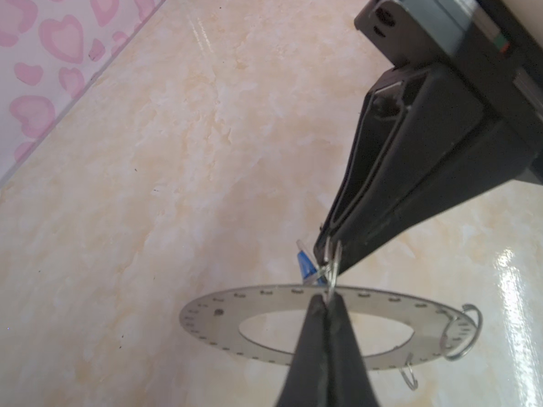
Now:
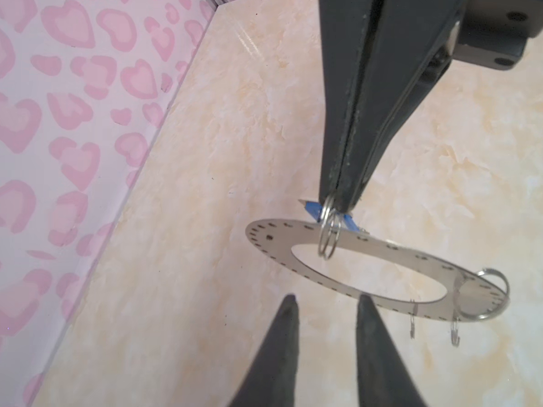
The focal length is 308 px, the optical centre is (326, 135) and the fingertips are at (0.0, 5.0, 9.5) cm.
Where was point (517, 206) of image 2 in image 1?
[453, 252]
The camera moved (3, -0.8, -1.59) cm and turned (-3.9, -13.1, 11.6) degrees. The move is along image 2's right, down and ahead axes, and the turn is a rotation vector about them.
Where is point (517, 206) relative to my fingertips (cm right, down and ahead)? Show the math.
In image 1: (453, 252)
Lens distortion: small
Corrected for the turn = (453, 252) rotated by (3.9, 13.1, -11.6) degrees = (564, 205)
Shift in x = 564 − 517 = 47 px
Pixels from centre = 564 − 326 = 238 px
Depth = (focal length × move right − pixels from centre × move ahead) ÷ shift = (308 × 3 − 238 × (-1.59)) ÷ 47 = (924 − (-378.42)) ÷ 47 = 1302.42 ÷ 47 = 27.7 cm
Right of the camera ≈ 17.2 cm
Down from the camera ≈ 6.0 cm
Offset = (right, down, depth) − fingertips = (17.2, 6.0, 27.7) − (0.0, 5.0, 9.5) = (17.2, 1.0, 18.2) cm
Is that point where the fingertips would close? no
